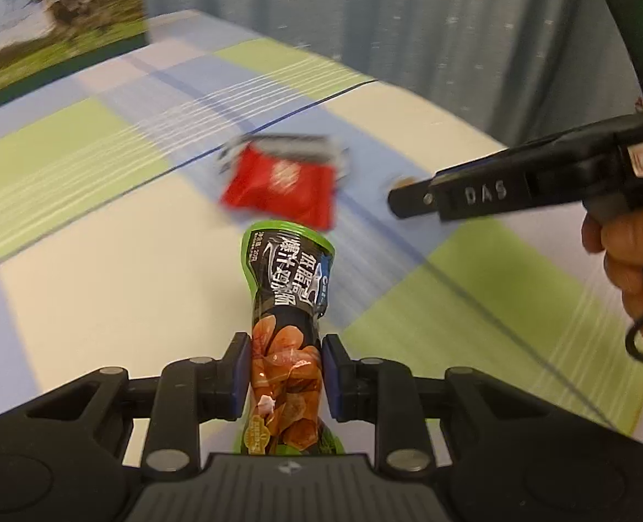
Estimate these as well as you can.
Input: Depth-wise, which is further back, the point at (314,157) or the point at (323,61)?
Output: The point at (323,61)
Input: Report the depth value at the point at (453,200).
Output: 0.176 meters
Input: Measure the straight-line distance from the point at (45,0) to the point at (187,306).
Output: 0.400 meters
Input: Not the pixel distance, the real one: how far is the point at (368,47) from the point at (314,157)?
Output: 0.798 meters
Input: How much deeper does the point at (45,0) sit in the image than the point at (450,390)?
Output: 0.217 meters
